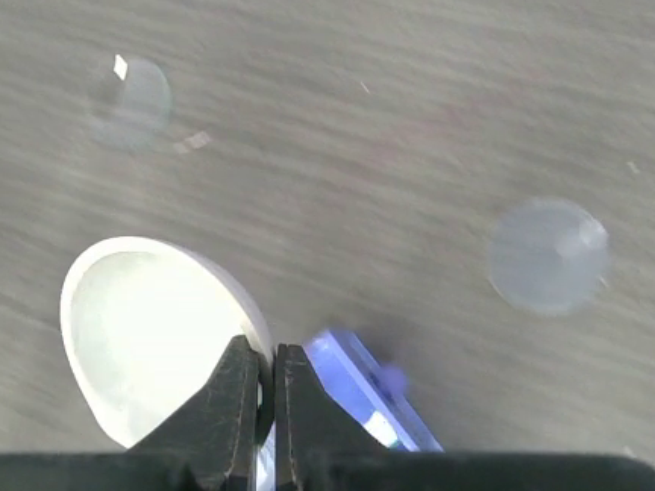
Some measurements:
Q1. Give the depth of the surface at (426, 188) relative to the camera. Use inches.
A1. 13.9 inches

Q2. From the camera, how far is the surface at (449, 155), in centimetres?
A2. 35.3 centimetres

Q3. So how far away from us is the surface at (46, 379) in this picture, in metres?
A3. 0.382 metres

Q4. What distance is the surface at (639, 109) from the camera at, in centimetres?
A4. 33.8 centimetres

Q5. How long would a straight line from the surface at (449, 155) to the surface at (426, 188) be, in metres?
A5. 0.023 metres

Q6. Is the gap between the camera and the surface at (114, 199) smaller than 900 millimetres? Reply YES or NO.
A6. YES

